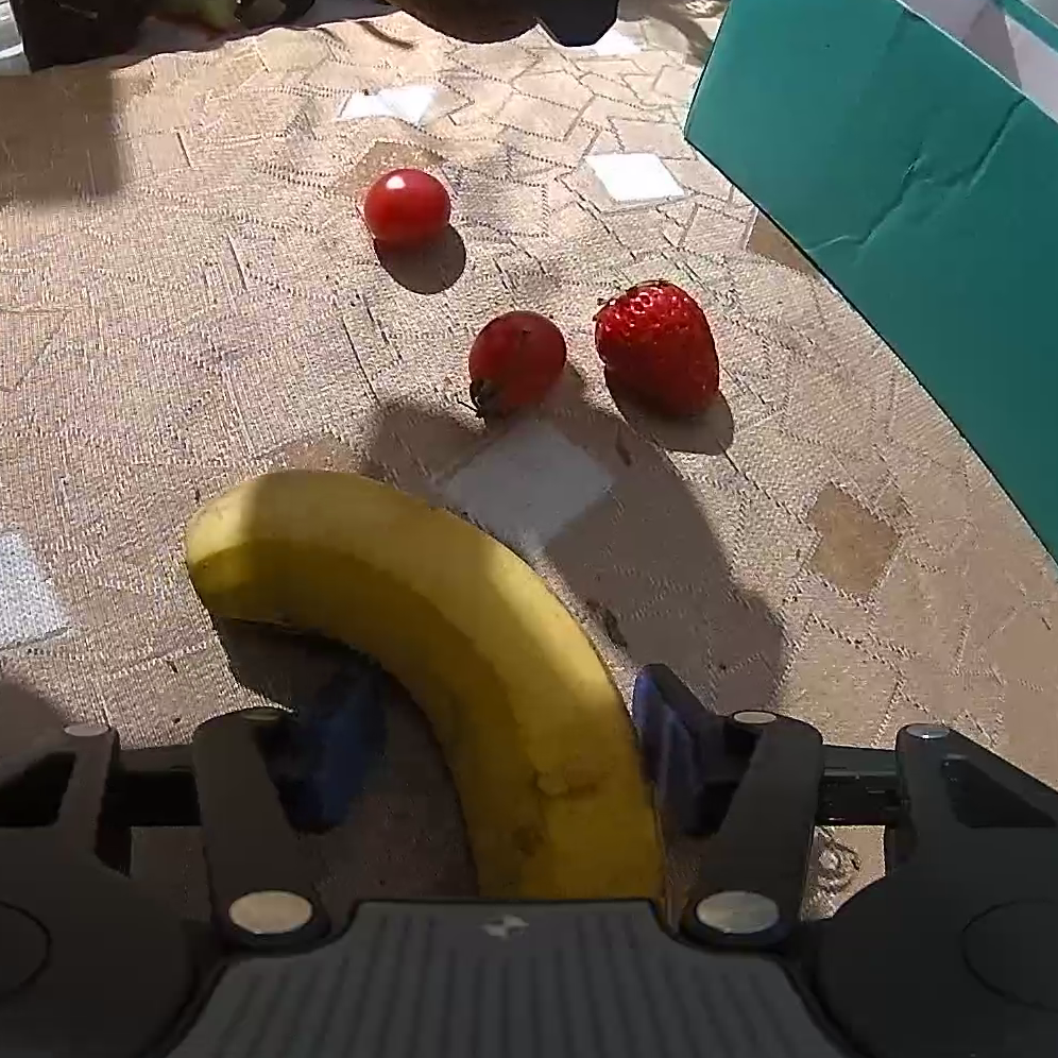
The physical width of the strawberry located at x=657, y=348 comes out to 3 centimeters.
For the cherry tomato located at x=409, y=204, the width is 3 centimeters.
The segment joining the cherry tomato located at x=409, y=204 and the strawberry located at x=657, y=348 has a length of 9 centimeters.
